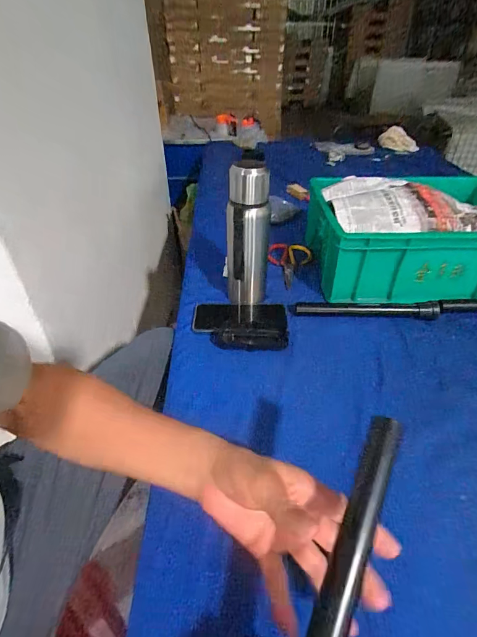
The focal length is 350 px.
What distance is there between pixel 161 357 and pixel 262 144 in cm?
122.0

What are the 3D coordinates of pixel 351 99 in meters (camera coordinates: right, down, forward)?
(0.331, -0.641, 1.027)

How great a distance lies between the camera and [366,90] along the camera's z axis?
102.5 cm

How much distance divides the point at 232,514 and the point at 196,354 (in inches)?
10.72

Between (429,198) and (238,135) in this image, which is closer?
(429,198)

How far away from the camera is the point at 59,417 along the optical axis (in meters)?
0.355

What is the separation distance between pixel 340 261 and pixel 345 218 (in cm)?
8.5

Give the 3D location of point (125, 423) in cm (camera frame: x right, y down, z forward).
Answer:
(-11.6, 10.8, 36.1)

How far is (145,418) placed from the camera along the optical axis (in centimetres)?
36.3

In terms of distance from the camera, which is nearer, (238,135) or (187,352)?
(187,352)

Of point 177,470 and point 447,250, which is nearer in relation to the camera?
point 177,470

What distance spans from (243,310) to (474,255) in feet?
1.311

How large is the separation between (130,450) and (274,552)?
6.47 inches

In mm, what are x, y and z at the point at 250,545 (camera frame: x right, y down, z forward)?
(10, 197, 304)

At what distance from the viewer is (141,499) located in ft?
3.214

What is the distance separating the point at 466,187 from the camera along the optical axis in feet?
2.557

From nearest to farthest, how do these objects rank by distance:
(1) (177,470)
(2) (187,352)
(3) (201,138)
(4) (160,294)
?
(1) (177,470)
(2) (187,352)
(4) (160,294)
(3) (201,138)

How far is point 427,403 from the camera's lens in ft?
1.547

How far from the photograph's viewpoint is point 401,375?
0.505m

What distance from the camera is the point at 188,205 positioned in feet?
4.425

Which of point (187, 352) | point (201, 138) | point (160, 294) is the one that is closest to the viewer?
point (187, 352)

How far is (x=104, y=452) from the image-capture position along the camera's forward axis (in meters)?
0.354

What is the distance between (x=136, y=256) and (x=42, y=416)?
0.813 meters
